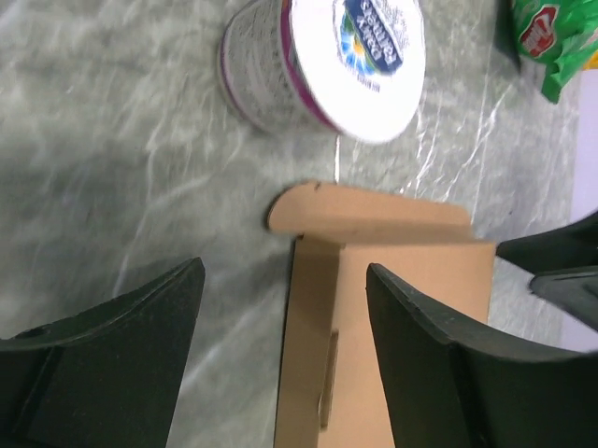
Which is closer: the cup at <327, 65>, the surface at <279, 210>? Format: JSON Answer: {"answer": "cup at <327, 65>"}
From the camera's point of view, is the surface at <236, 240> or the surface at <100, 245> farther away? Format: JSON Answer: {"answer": "surface at <236, 240>"}
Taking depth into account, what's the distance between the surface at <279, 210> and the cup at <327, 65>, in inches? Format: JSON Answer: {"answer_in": 3.3}
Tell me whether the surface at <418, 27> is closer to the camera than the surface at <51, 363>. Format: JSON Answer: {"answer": false}
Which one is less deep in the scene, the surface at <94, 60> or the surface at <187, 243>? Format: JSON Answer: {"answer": "surface at <94, 60>"}
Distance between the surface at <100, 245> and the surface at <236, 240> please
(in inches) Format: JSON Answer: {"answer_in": 2.3}
